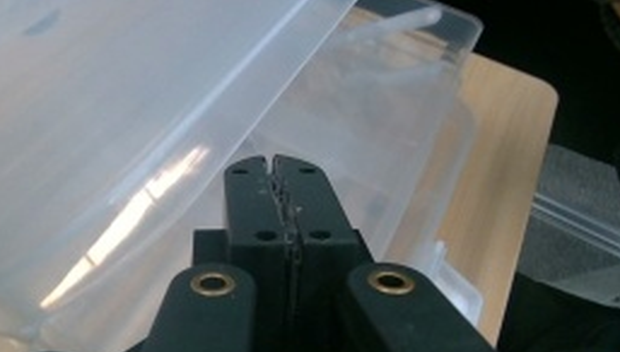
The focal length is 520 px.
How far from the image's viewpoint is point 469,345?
0.066 meters

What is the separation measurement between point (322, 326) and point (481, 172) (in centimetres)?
43.7

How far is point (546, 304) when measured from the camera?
0.491 meters

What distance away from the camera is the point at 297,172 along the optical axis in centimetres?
12.6

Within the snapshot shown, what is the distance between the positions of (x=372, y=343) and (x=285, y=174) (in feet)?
0.197

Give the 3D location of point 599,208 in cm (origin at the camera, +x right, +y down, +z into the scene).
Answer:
(73.9, 8.8, 147.2)

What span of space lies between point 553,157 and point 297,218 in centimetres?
162.5

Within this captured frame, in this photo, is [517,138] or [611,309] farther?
[517,138]

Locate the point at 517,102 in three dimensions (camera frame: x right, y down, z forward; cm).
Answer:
(21.2, -7.5, 58.7)

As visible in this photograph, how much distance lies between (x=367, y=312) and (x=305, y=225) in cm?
2.4

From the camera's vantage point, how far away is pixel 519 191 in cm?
49.4

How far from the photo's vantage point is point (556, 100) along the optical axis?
1.990 ft

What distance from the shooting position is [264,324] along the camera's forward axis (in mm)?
88

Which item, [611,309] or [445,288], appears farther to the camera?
[611,309]

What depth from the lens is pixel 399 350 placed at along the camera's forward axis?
0.212ft

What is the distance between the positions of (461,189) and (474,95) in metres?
0.143

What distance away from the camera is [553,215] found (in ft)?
4.653

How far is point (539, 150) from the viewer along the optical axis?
0.539 m

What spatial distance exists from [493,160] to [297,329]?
1.506 feet

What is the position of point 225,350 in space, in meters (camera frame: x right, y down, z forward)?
(-0.010, 0.022, 0.062)

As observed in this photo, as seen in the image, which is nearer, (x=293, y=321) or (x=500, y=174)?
(x=293, y=321)

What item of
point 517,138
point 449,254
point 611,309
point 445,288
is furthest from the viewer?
point 517,138

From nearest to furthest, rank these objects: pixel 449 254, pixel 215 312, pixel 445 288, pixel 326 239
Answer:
pixel 215 312 → pixel 326 239 → pixel 445 288 → pixel 449 254
